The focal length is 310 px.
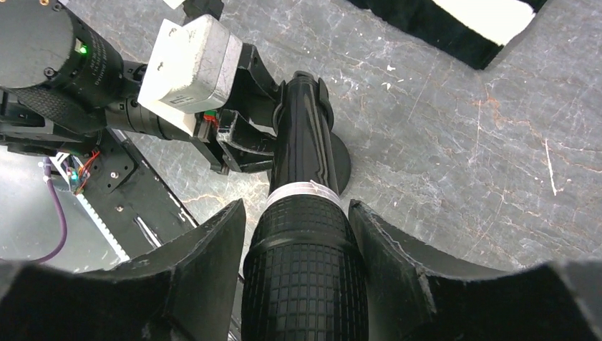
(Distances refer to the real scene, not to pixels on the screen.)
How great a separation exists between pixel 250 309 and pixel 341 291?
0.03 metres

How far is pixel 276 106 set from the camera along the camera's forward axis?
22.0cm

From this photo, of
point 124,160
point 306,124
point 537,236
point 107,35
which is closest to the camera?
point 306,124

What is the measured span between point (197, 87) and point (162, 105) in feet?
0.11

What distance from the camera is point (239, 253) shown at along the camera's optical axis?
0.440 ft

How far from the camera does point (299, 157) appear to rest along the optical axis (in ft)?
0.51

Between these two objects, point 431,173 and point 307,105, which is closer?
point 307,105

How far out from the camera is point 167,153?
1.558ft

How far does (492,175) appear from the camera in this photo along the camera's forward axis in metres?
0.38

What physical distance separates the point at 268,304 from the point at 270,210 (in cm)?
4.3

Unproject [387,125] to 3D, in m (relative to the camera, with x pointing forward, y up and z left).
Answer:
(0.415, 0.060, -0.116)

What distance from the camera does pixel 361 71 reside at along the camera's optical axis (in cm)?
42.8

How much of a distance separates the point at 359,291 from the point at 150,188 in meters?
0.45

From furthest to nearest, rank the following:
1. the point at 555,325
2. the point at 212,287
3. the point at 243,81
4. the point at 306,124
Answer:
the point at 243,81 > the point at 306,124 > the point at 212,287 > the point at 555,325

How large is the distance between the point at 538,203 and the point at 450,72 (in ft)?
0.64

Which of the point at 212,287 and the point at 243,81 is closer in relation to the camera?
the point at 212,287

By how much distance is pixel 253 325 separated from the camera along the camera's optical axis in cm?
9.3

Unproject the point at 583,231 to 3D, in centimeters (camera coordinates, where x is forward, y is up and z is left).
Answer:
(36.1, -7.1, -33.1)

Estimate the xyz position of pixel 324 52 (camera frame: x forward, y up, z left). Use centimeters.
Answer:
(44.1, 16.8, -3.4)

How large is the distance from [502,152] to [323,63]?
261 millimetres

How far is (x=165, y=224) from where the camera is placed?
462 mm

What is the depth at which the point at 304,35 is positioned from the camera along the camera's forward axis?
17.67 inches

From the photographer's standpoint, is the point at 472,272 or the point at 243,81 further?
the point at 243,81
